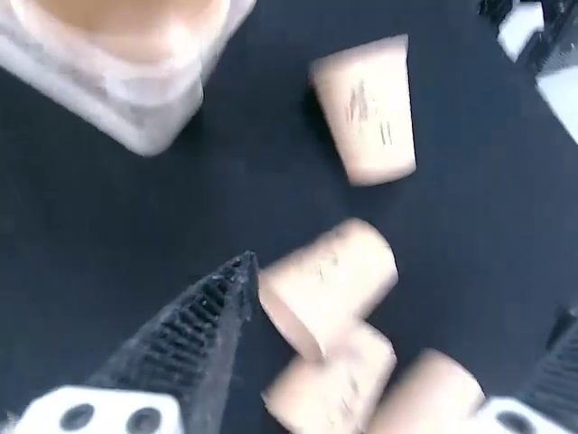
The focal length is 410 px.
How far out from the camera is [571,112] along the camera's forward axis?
2.984 ft

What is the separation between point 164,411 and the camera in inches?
2.87

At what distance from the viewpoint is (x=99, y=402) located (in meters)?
0.073

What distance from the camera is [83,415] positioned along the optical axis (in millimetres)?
73

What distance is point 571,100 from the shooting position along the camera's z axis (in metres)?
0.915

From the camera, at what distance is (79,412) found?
0.073 metres

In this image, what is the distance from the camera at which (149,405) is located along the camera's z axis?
73 mm

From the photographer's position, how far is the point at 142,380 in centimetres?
8.4
